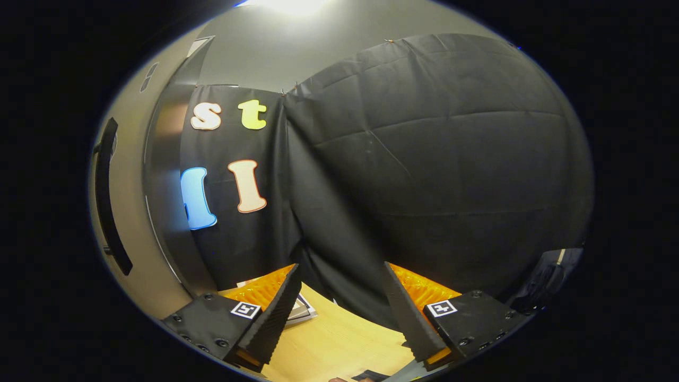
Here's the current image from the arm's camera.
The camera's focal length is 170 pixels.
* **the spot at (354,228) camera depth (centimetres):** 76.5
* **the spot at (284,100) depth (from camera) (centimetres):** 105.7
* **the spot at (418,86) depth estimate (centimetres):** 45.5
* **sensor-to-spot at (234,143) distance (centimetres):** 76.6
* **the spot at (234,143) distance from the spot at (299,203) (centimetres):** 55.5
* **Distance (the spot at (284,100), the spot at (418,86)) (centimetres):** 101.1
